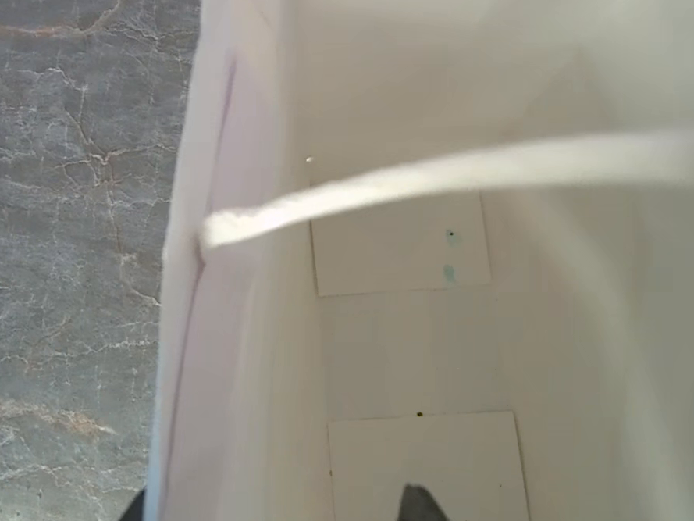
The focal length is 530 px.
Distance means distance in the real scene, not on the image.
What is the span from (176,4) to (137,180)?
12.5 centimetres

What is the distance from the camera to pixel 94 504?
320 mm

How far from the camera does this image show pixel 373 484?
323mm

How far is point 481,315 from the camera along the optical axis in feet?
1.101

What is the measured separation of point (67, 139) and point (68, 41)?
7.0 cm

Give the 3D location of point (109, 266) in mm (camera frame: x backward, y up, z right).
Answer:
(-336, -3, -159)

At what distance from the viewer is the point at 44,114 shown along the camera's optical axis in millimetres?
345

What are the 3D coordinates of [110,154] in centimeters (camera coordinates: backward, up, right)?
(-34.3, 6.9, -16.5)

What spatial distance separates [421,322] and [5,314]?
272mm

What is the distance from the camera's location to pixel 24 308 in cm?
33.1

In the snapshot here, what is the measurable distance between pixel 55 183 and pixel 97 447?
167 millimetres

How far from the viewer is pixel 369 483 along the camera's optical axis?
1.058 ft

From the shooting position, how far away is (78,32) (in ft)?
1.155

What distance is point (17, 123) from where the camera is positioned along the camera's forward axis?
343 mm
